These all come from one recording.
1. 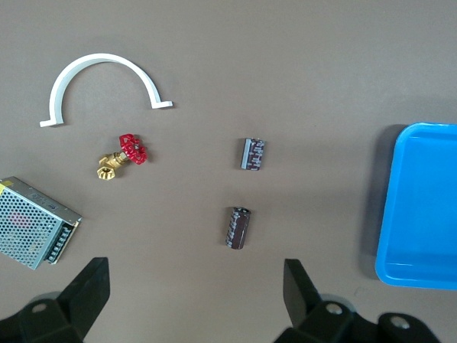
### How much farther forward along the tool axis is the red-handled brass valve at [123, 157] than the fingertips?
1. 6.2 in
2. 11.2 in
2

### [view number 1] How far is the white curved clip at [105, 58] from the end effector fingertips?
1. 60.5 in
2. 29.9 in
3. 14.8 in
3

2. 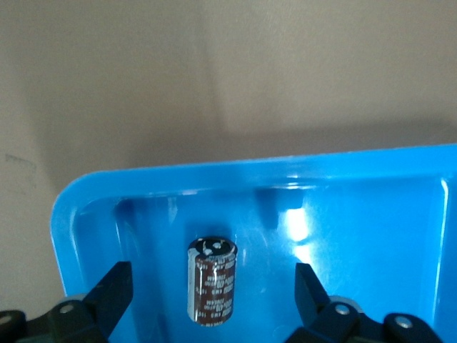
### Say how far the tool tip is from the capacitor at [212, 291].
0.3 in

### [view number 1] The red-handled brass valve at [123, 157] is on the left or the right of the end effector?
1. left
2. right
1

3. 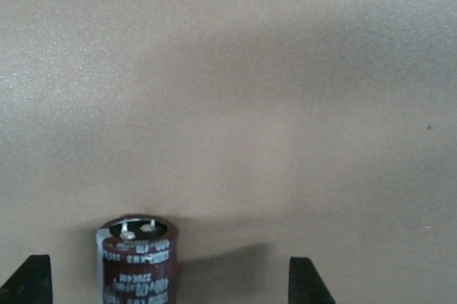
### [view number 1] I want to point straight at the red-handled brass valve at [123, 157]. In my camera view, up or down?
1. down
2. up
2

